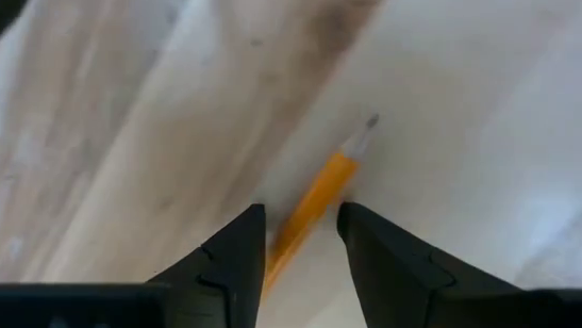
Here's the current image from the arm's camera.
Query: depth of the spot at [429, 47]
Tell me briefly.
Result: The camera is 87 mm from the spot at [429, 47].
Query: For this image, determine the depth of the orange pencil at [310, 206]. Tell me briefly.
Result: I'd estimate 97 mm.
Query: Please give distance of the spot at [429, 47] from the orange pencil at [310, 206]. Tell me briefly.
Result: Around 51 mm.
